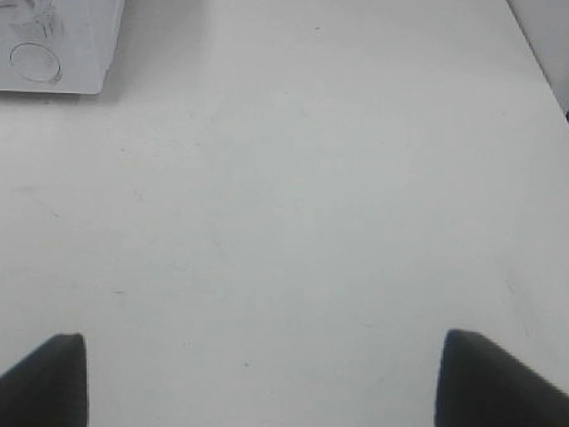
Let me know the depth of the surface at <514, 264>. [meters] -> approximately 0.45 m
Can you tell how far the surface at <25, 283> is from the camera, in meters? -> approximately 0.41 m
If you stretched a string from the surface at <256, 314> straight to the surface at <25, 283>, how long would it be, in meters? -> approximately 0.15 m
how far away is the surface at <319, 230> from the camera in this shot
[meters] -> approximately 0.46 m
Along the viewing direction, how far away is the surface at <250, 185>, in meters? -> approximately 0.48 m
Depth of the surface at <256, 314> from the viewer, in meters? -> approximately 0.41 m
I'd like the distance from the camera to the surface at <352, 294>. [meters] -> approximately 0.42 m
